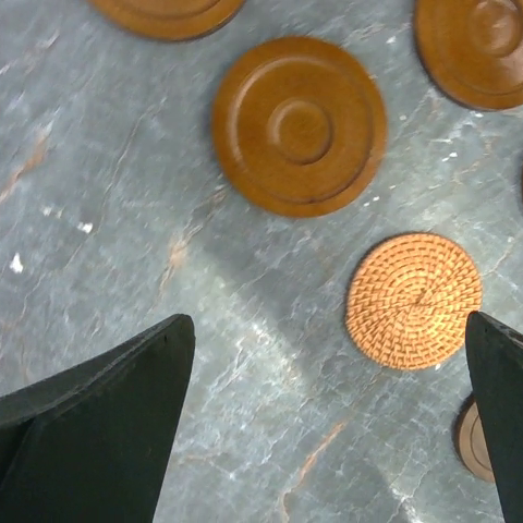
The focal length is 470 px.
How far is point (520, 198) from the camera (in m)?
0.33
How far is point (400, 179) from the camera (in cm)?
31.7
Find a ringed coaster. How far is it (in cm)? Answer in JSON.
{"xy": [154, 26], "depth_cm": 26.8}
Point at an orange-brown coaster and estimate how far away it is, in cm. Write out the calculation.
Position in the image: (298, 104)
Edges: (299, 37), (299, 216)
Apparent span = 216 - 37 = 179 px
Real span ≈ 10.7 cm
Distance = focal length * real span / apparent span = 470 * 10.7 / 179 = 28.1 cm
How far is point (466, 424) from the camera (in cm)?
35.3
